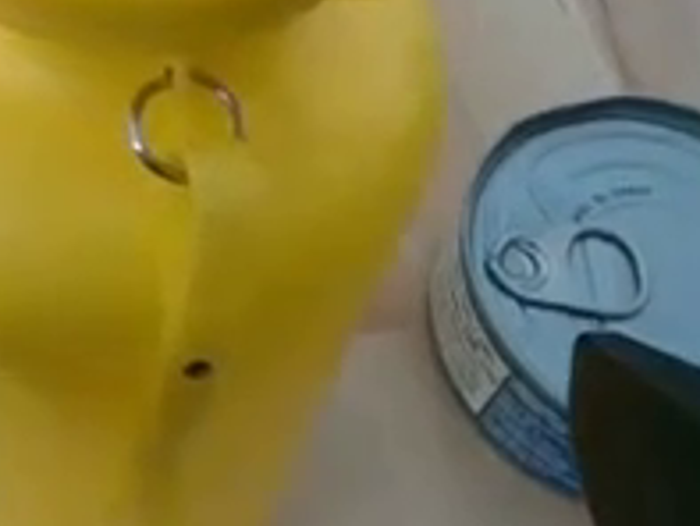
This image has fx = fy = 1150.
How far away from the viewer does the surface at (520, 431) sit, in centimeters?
24.0
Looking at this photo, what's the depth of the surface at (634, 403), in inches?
3.9
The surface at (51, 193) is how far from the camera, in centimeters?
10.0
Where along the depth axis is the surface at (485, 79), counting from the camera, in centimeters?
30.3
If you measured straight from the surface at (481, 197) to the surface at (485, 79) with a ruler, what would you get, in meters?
0.064
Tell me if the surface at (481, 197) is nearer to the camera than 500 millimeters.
Yes
